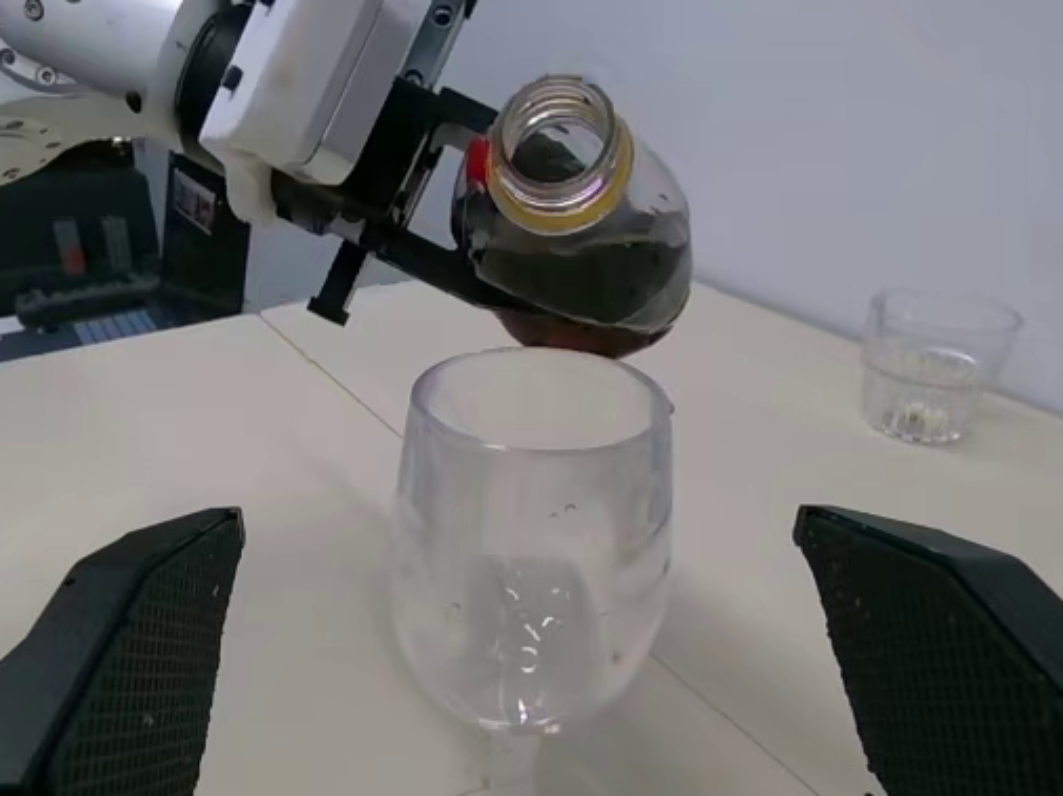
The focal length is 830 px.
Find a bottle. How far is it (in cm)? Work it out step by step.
Location: (570, 217)
Edge pixels: (481, 277), (666, 169)
Size in pixels = √((666 − 481)² + (277 − 169)²) = 214 px
Actual size ≈ 5.2 cm
Depth = focal length × actual size / size in pixels = 830 × 5.2 / 214 = 20.2 cm
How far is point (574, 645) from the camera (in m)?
0.196
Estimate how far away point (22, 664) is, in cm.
6.5
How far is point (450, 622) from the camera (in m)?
0.200
